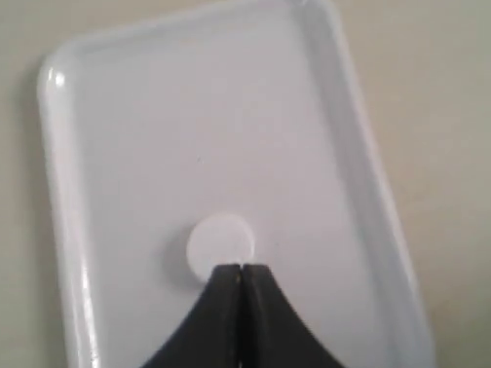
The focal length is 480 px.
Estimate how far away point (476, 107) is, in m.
0.299
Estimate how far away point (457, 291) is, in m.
0.280
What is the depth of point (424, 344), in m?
0.269
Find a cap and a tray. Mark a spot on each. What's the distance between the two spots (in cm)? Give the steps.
Cap: pixel (220, 245), depth ≈ 28.7 cm
Tray: pixel (175, 107), depth ≈ 30.5 cm
Offset across the image ≈ 9.0 cm
Depth offset = 30.5 - 28.7 = 1.8 cm
Distance = √(offset across the image² + depth offset²) = √(9.0² + 1.8²) = 9.2 cm
